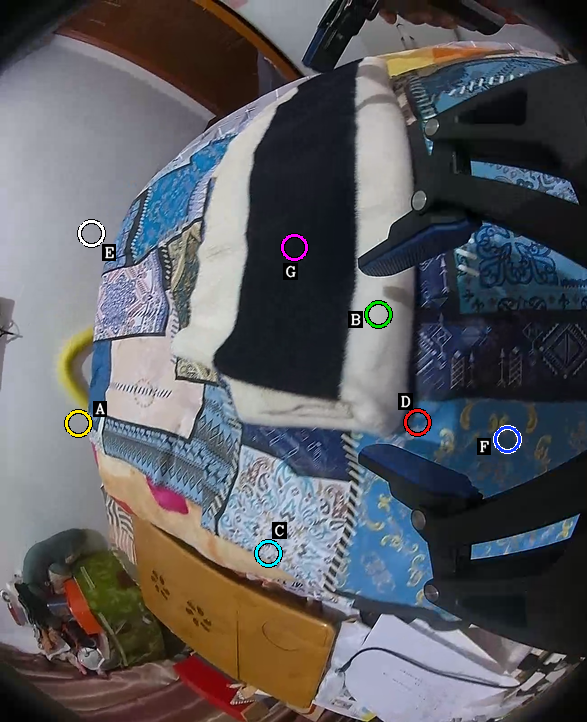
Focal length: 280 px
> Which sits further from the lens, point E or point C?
point E
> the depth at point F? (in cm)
12.6
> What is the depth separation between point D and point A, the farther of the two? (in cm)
87.1
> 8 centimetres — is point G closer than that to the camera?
No
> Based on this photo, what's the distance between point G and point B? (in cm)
7.7
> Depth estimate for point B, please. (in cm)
13.9
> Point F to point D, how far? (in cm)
6.3
